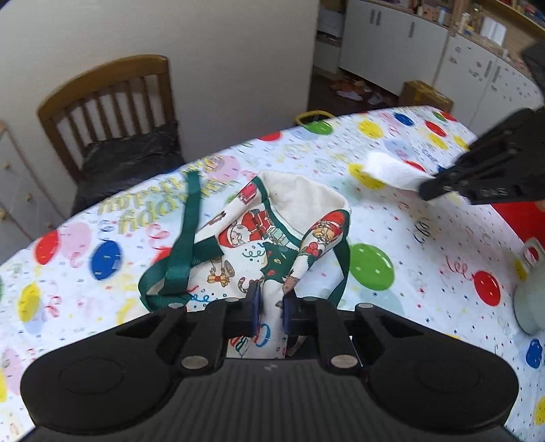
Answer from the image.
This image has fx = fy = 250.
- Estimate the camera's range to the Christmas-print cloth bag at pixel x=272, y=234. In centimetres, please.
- Close to 20.0 centimetres.
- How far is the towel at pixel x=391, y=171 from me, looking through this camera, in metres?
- Around 0.218 metres.
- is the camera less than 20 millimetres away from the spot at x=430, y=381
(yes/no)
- no
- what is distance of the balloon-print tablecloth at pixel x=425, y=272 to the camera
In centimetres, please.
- The depth is 21.6 centimetres.
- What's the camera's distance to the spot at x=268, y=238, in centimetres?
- I'd estimate 19.8 centimetres.
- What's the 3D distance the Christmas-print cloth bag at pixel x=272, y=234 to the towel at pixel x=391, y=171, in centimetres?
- Best guess: 12.8 centimetres.
